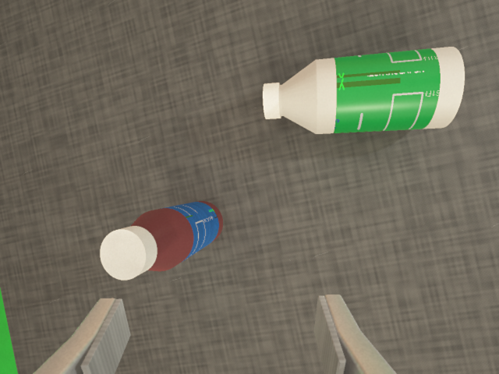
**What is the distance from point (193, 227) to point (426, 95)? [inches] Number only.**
7.7

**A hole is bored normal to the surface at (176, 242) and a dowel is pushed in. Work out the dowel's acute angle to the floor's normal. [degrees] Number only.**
70

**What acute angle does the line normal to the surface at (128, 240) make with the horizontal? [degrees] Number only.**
90

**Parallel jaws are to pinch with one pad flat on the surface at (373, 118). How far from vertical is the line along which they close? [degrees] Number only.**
53

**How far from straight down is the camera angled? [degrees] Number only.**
11

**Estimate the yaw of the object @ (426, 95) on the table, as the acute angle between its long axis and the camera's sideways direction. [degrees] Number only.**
1

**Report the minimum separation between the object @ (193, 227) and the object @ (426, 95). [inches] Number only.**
3.9

